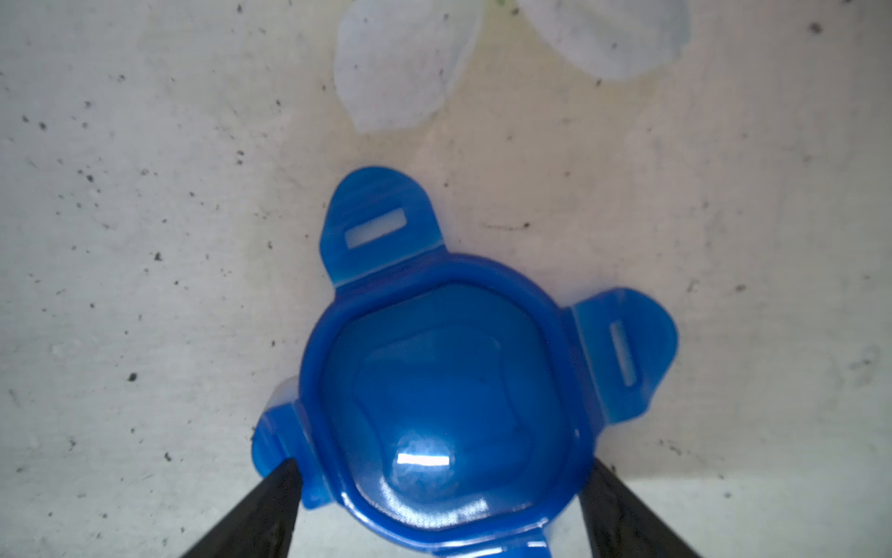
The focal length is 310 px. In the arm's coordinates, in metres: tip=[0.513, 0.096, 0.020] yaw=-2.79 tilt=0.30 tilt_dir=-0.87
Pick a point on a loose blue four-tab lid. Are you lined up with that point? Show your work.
Loose blue four-tab lid: pixel (443, 401)
Going straight down, the gripper lands at: (439, 470)
Error right in the picture ≈ 0.001 m
Error up in the picture ≈ 0.024 m
Picture right, in the arm's axes = (cos(yaw), sin(yaw)) = (cos(-2.79), sin(-2.79)) = (-0.939, -0.344)
Picture up, in the arm's axes = (-sin(yaw), cos(yaw)) = (0.344, -0.939)
Move = error right · picture right + error up · picture up = 0.001 · (-0.939, -0.344) + 0.024 · (0.344, -0.939) = (0.007, -0.023) m
New position = tip + move = (0.513, 0.096) + (0.007, -0.023) = (0.520, 0.073) m
Length of the move = √(0.007² + (-0.023)²) = 0.024 m
Lined up (within 0.02 m)? 0.024 ≥ 0.02, so no
